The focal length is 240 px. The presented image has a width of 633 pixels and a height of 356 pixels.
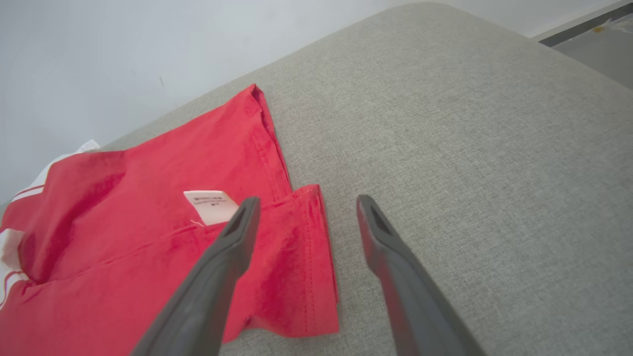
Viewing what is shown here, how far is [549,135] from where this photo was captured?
160mm

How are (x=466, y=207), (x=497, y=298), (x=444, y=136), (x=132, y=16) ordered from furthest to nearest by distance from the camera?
(x=132, y=16)
(x=444, y=136)
(x=466, y=207)
(x=497, y=298)

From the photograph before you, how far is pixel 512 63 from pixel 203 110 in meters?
0.334

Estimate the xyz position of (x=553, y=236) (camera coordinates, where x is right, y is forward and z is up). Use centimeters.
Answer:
(13.1, 12.9, -2.3)

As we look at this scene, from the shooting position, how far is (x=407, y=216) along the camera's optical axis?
0.154m

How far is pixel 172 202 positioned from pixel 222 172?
5.4cm

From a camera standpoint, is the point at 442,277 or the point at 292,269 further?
the point at 292,269

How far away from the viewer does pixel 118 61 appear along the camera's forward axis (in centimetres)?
41.6

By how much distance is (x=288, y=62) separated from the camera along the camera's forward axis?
0.324 meters

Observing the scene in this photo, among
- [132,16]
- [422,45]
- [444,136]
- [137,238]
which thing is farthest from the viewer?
[132,16]

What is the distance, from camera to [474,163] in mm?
162

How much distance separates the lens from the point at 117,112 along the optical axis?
1.564 feet

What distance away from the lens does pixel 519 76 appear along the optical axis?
198 mm

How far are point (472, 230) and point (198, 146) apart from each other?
263 millimetres

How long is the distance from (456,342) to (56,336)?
27.6 cm

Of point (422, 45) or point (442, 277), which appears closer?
point (442, 277)

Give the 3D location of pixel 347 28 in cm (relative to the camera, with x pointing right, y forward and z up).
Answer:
(4.5, 35.3, 24.5)

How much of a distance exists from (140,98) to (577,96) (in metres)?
0.633

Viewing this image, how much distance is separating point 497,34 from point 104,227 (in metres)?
0.446

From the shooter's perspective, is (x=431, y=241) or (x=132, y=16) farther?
(x=132, y=16)

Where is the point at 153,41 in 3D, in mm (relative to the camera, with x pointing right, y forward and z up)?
(-284, 410, 268)

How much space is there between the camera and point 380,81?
23.6 centimetres

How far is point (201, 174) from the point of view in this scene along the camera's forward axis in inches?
9.24
